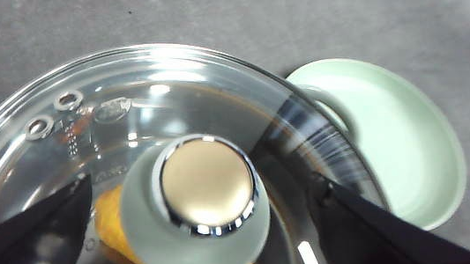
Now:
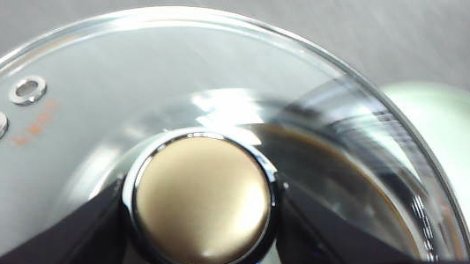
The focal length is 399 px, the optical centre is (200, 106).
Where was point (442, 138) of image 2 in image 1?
[360, 113]
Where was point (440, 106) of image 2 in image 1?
[360, 82]
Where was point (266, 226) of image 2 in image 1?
moved
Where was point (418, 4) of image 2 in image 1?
out of view
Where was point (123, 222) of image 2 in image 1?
on the gripper
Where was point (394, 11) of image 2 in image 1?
out of view
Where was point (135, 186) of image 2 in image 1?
moved
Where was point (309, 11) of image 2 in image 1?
out of view
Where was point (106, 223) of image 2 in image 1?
on the gripper
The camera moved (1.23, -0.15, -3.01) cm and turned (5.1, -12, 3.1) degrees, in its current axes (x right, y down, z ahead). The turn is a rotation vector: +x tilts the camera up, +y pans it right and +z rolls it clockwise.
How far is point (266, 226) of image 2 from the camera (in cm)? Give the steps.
Same point in image 1: it moved, so can't triangulate
Depth ≈ 10.2 cm
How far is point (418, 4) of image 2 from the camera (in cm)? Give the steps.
Same point in image 1: out of view, so can't triangulate
Depth ≈ 61.0 cm
